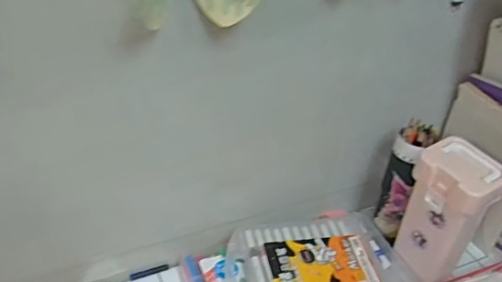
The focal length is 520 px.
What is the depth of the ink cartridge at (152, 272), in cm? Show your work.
Endpoints: (129, 278), (169, 266)
Actual size ~ 5.0 cm
Apparent size = sqrt((169 - 129)**2 + (278 - 266)**2) = 42 px
Depth = focal length * actual size / apparent size = 520 * 5.0 / 42 = 61.9 cm
